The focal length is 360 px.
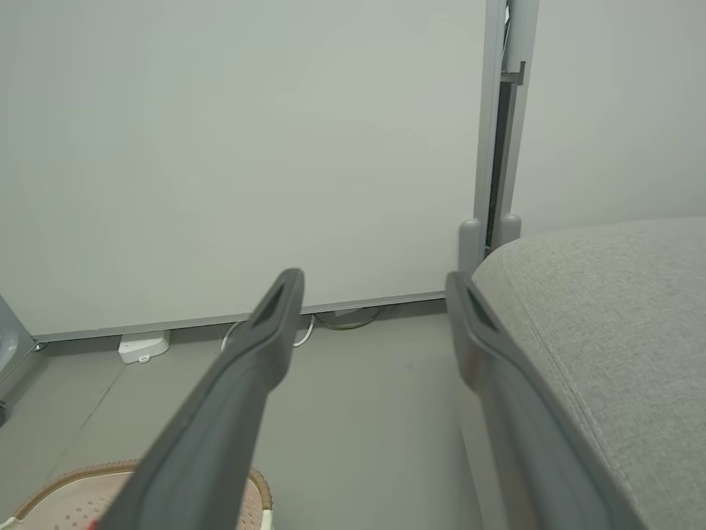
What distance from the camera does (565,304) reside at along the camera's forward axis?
0.285m

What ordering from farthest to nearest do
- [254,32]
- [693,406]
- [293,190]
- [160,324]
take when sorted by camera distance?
[160,324], [293,190], [254,32], [693,406]

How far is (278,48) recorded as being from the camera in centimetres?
50.9

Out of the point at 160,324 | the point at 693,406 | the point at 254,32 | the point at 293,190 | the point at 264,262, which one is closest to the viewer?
the point at 693,406

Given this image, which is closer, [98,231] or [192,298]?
[98,231]

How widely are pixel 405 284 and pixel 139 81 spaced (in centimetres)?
55.9

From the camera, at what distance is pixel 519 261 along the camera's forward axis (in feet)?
1.190

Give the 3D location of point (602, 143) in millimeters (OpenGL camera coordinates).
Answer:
(433, 212, -584)

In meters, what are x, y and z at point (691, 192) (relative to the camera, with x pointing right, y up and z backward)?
(0.660, 0.142, -0.634)

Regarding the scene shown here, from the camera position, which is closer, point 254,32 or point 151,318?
point 254,32

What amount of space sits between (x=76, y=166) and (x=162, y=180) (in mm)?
133

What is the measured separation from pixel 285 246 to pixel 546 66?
0.527 metres

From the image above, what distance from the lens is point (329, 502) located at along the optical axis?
50.7cm

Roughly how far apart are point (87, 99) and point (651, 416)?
2.437 feet

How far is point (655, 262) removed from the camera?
0.296 metres

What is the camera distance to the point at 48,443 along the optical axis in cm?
64.0

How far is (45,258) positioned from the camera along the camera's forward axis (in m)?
0.680

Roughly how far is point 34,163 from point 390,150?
57.3cm

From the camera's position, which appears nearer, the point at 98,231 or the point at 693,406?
the point at 693,406

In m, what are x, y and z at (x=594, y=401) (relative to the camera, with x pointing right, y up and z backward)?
(0.154, -0.087, -0.216)

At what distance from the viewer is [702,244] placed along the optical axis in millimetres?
311

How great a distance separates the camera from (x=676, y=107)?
0.549 meters

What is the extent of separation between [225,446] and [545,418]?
5.6 centimetres
